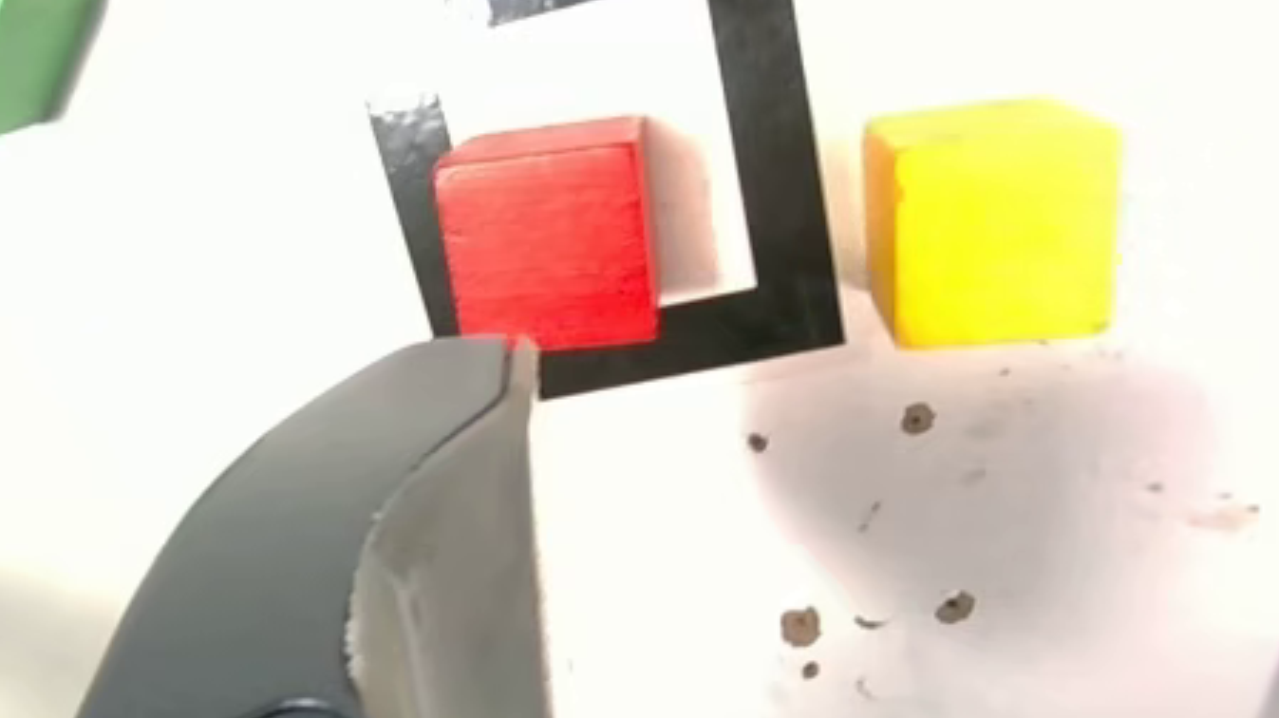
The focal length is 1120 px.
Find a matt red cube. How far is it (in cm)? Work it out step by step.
Location: (545, 209)
Endpoints: (445, 246), (646, 229)
Apparent size = sqrt((646 - 445)^2 + (246 - 229)^2) = 202 px
Actual size: about 4.0 cm
Distance from the camera = focal length * actual size / apparent size = 1120 * 4.0 / 202 = 22.2 cm
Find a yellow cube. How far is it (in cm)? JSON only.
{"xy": [989, 198], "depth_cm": 20.2}
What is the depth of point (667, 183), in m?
0.254
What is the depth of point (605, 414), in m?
0.280
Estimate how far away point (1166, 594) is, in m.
0.281
